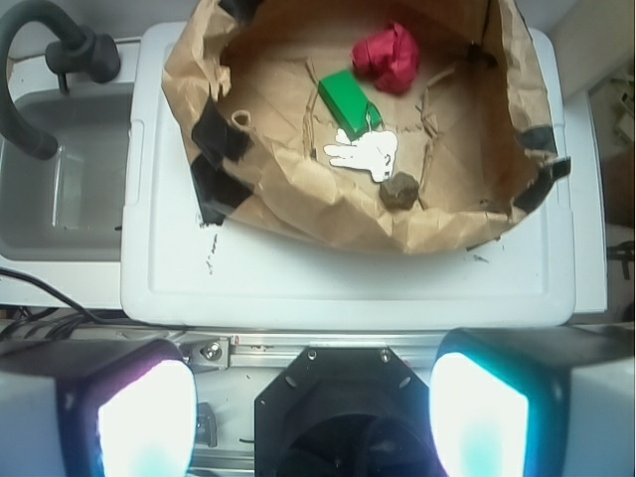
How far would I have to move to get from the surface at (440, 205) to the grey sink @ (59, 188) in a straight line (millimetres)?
378 millimetres
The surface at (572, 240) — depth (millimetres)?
286 millimetres
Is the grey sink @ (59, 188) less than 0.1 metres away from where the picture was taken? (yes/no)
no
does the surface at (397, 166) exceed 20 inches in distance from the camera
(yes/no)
no
